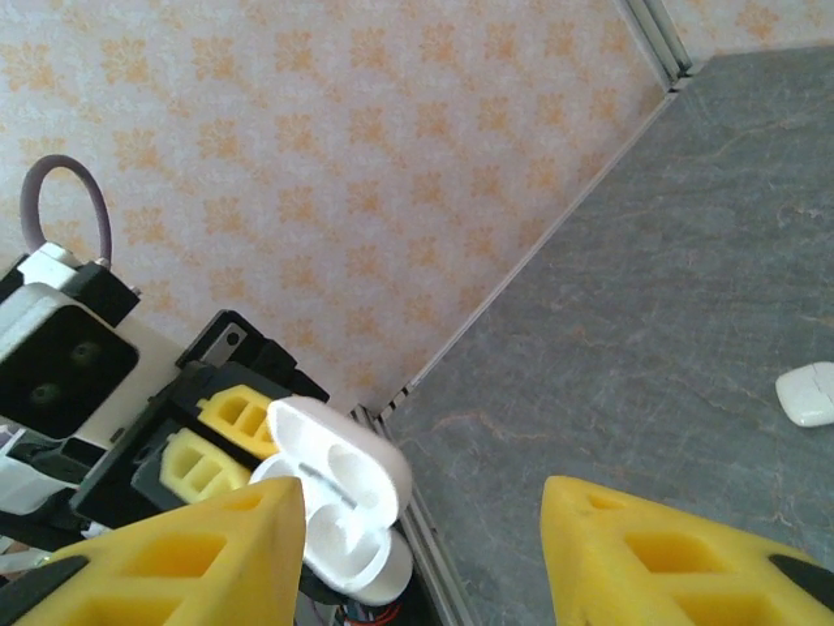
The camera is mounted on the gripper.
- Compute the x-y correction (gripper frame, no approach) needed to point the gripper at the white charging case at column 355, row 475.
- left: 20 mm / down: 36 mm
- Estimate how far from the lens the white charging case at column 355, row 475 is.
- 148 mm
